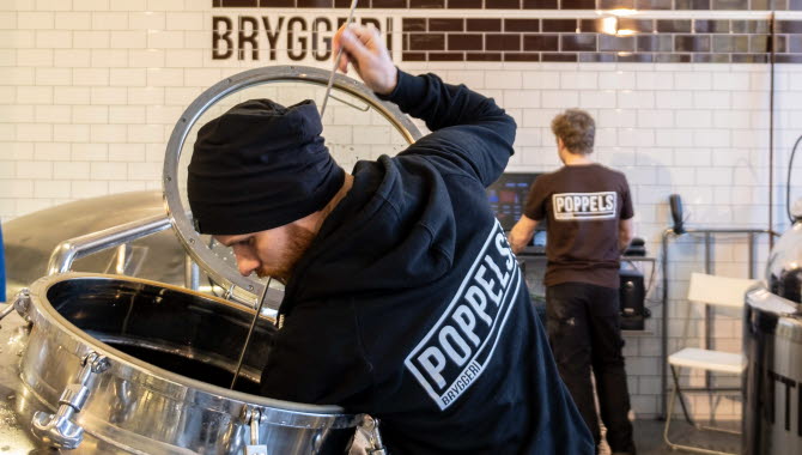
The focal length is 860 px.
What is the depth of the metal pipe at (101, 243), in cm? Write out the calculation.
Edge pixels: (47, 265), (167, 215)
Physical size: about 29.9 cm
Apparent size = sqrt((167 - 47)^2 + (265 - 215)^2) = 130 px
Depth = focal length * physical size / apparent size = 860 * 29.9 / 130 = 197.8 cm
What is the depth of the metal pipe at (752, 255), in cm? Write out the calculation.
Edge pixels: (752, 233), (752, 278)
Physical size: about 29.3 cm
Apparent size = 278 - 233 = 45 px
Depth = focal length * physical size / apparent size = 860 * 29.3 / 45 = 560.0 cm
